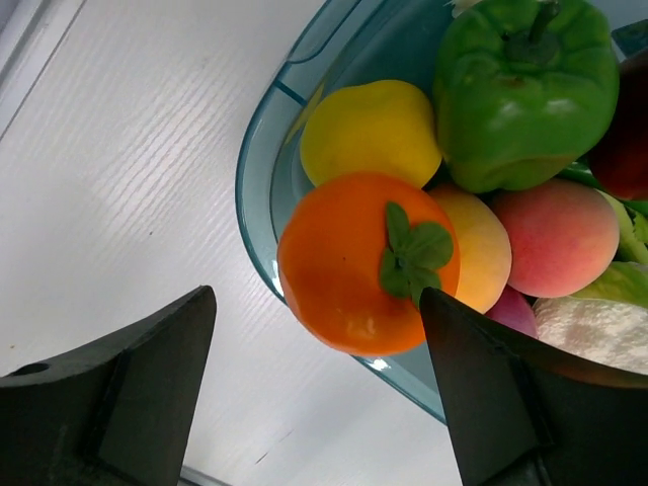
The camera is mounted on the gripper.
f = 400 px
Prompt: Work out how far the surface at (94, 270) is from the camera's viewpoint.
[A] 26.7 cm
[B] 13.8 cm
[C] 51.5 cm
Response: A

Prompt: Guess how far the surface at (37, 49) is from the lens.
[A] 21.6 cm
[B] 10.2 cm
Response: A

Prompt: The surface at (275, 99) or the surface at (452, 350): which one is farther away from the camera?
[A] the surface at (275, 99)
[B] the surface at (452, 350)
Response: A

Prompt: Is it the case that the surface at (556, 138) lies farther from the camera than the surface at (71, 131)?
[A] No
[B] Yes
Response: A

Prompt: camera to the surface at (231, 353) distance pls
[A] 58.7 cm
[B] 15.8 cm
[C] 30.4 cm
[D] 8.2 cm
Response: C

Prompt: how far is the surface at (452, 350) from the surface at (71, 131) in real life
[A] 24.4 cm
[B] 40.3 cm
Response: A

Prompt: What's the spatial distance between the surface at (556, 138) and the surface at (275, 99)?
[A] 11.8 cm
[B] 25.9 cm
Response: A

